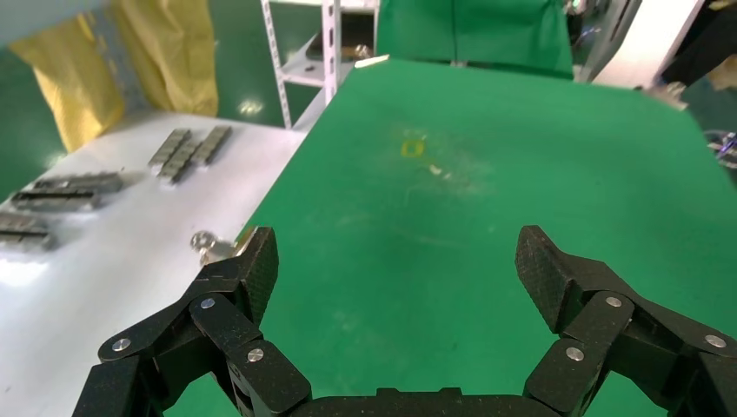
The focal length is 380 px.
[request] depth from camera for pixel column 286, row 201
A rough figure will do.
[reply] 46 cm
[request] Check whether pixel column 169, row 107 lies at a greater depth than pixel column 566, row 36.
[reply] no
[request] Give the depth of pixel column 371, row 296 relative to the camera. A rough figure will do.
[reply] 37 cm
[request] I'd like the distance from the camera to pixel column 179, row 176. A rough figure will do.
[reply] 65 cm
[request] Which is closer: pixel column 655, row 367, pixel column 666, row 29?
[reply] pixel column 655, row 367
